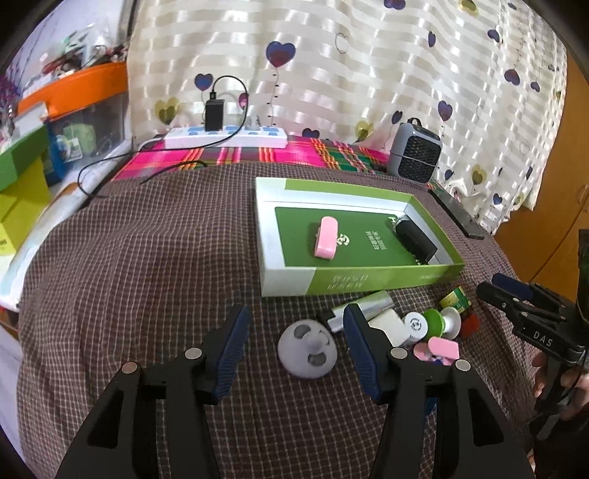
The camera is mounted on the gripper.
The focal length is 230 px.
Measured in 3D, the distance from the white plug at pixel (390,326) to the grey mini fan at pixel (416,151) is 14.9 inches.
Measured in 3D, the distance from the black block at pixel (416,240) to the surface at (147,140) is 21.0 inches.
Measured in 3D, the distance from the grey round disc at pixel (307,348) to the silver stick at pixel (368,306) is 2.9 inches.
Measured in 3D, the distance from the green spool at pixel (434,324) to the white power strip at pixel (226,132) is 18.5 inches.
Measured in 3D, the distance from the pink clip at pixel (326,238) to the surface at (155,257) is 6.6 inches.
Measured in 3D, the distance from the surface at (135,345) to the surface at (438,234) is 14.1 inches.
